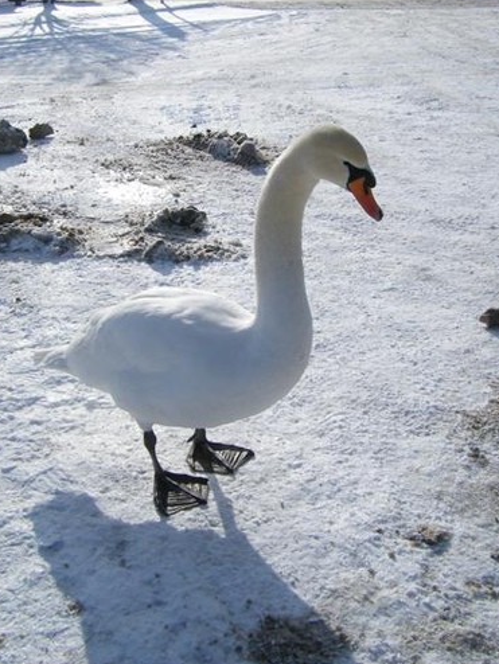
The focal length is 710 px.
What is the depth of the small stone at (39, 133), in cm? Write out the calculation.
Opposite edges: (28, 132), (54, 132)
True span ≈ 26.2 cm
Span in the image = 54 - 28 = 26 px
Distance from the camera = focal length × true span / span in the image = 710 × 26.2 / 26 = 715.5 cm
